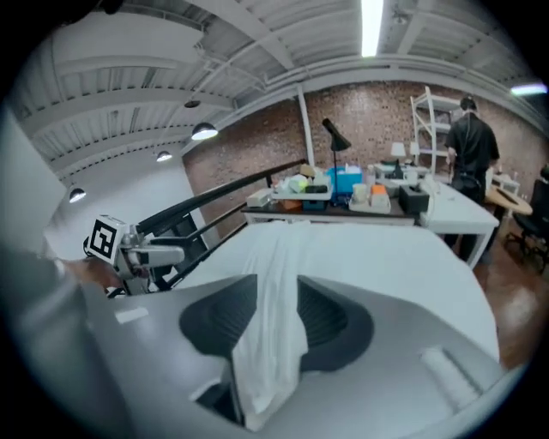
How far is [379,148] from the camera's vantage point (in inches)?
74.68

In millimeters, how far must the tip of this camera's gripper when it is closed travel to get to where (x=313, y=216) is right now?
694

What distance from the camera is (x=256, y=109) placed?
2.633 meters

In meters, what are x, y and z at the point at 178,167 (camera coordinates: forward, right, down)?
(4.883, -4.431, -2.094)

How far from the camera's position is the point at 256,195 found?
106.2 centimetres

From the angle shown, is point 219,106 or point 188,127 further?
point 188,127

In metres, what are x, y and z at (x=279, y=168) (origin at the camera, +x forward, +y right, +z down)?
(1.734, 0.040, -0.626)

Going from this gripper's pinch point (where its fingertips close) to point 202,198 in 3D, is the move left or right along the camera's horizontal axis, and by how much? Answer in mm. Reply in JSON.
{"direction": "left", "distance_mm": 492}

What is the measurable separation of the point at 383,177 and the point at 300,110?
6.898ft

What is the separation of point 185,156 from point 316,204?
646.5 centimetres

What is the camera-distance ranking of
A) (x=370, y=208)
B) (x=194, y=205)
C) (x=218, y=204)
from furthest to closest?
1. (x=218, y=204)
2. (x=194, y=205)
3. (x=370, y=208)

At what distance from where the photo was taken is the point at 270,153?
9.996 feet

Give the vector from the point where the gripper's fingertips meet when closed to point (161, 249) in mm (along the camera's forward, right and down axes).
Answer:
(55, -174, 5)

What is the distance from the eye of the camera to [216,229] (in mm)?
5792

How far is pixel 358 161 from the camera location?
2201 mm

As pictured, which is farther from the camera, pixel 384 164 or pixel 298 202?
pixel 384 164

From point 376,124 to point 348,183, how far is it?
2.109 meters

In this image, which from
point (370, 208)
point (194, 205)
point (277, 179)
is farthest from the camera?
point (277, 179)

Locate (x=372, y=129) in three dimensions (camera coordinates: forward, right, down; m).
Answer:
(1.810, 1.787, -1.572)

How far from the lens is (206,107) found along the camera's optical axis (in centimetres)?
267.5

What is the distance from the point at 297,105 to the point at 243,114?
1.456 m

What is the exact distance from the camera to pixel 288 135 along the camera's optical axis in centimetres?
264.4

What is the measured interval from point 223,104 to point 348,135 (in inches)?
117.65

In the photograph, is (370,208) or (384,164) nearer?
(370,208)

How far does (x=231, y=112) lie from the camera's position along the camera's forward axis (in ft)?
9.902

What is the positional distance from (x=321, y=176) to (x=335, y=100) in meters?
2.386
